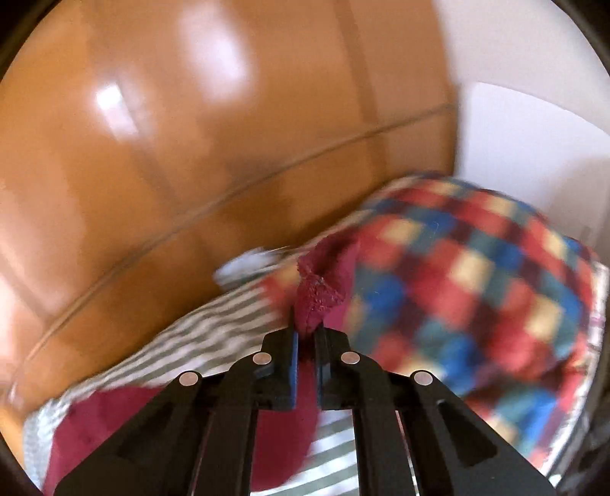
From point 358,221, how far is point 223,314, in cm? They're about 26.0 centimetres apart.
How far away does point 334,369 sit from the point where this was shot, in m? Close to 0.079 metres.
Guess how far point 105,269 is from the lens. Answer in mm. 311 millimetres.
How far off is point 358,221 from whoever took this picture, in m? Depth: 0.374 metres.
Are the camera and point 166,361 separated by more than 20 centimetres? Yes
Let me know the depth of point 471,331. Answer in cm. The depth is 18.1 centimetres.
